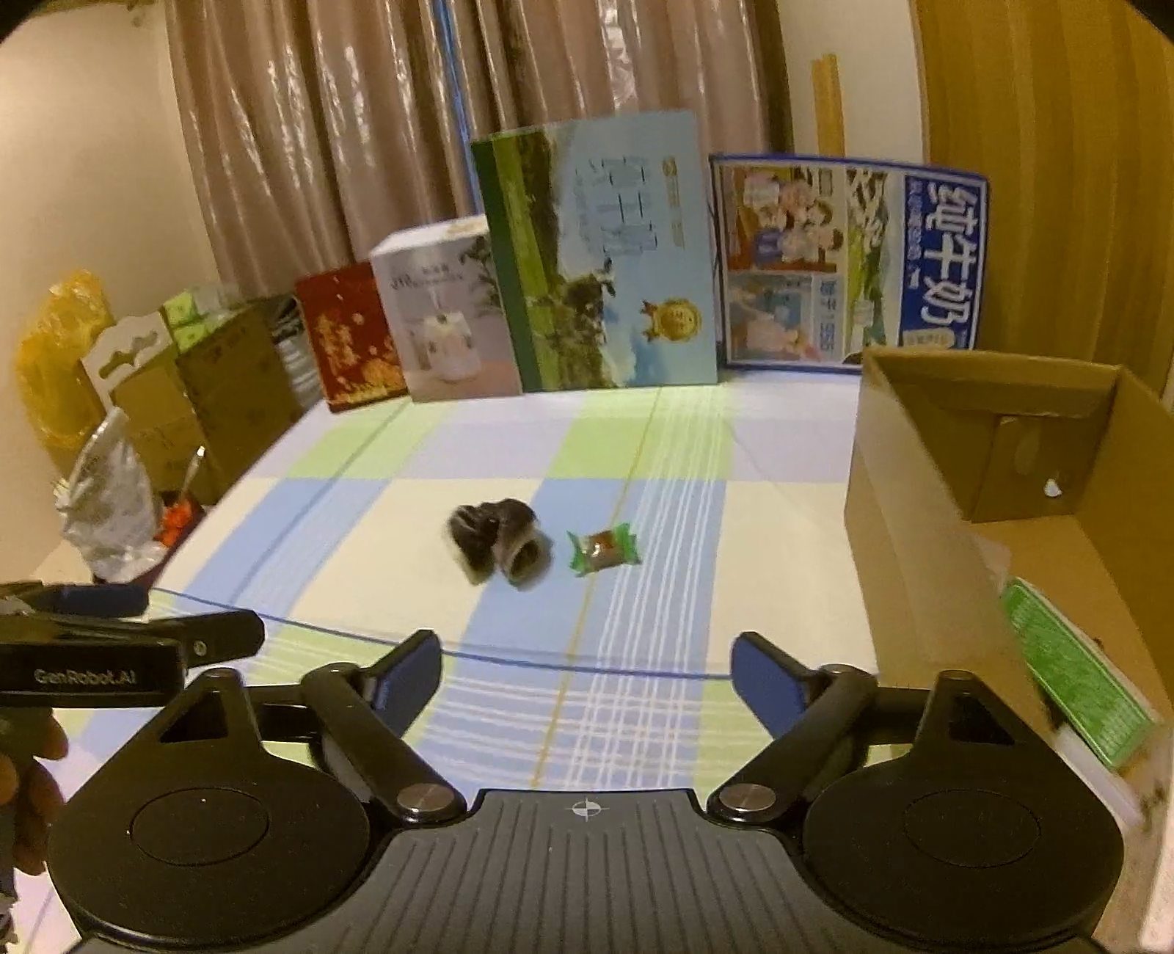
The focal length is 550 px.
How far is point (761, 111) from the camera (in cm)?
99.4
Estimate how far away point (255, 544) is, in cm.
42.8
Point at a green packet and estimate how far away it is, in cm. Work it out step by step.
Position in the image: (609, 548)
Edges: (573, 554), (636, 543)
Size in pixels = √((636 - 573)² + (554 - 543)²) = 64 px
Physical size ≈ 4.1 cm
Depth = focal length · physical size / size in pixels = 550 · 4.1 / 64 = 35.2 cm
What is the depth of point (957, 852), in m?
0.040
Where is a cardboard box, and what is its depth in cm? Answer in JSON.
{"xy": [1049, 459], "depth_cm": 27.5}
